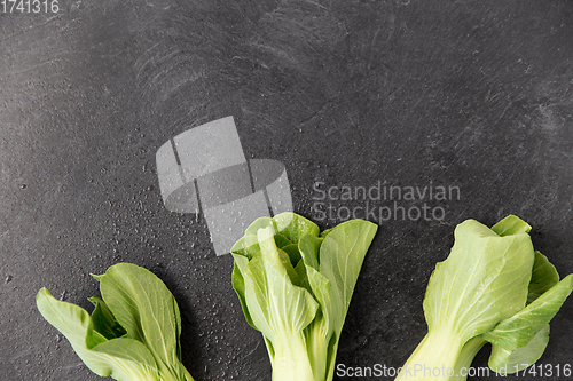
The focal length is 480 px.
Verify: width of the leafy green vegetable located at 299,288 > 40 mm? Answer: Yes.
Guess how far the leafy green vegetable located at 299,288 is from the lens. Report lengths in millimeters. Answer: About 369 mm.
